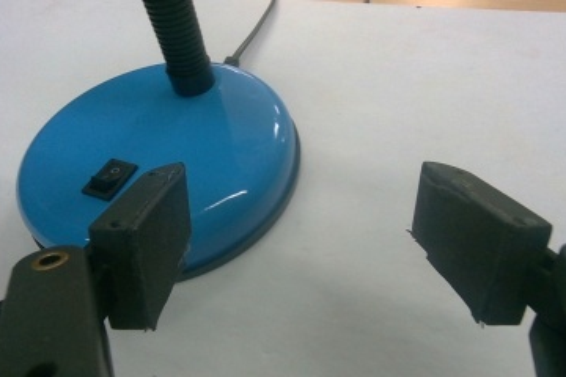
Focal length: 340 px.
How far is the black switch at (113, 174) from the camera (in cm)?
14.5
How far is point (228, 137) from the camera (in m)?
0.163
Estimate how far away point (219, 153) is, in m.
0.157
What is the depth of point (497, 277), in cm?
7.2
